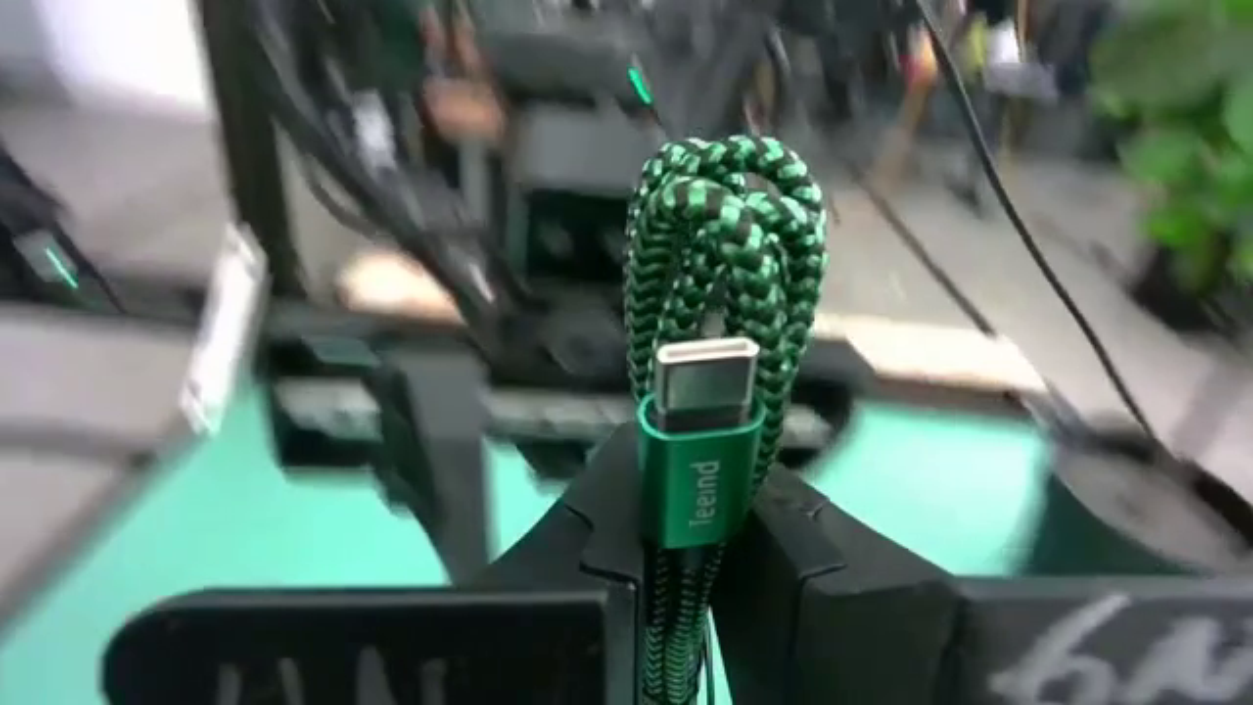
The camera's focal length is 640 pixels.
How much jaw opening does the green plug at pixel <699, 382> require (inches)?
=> 0.5 in
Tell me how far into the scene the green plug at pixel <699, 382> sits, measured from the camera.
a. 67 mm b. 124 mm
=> a
